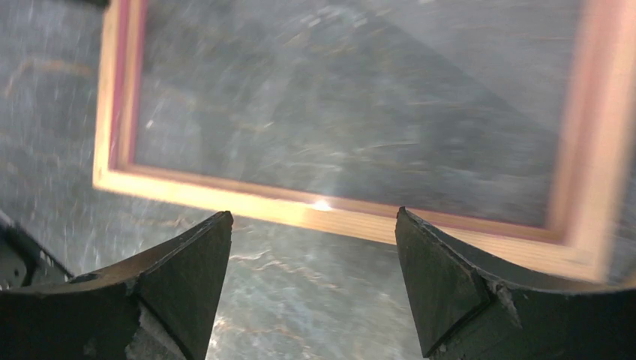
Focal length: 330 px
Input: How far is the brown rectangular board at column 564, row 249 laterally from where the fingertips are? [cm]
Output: Should be 14.0cm right.
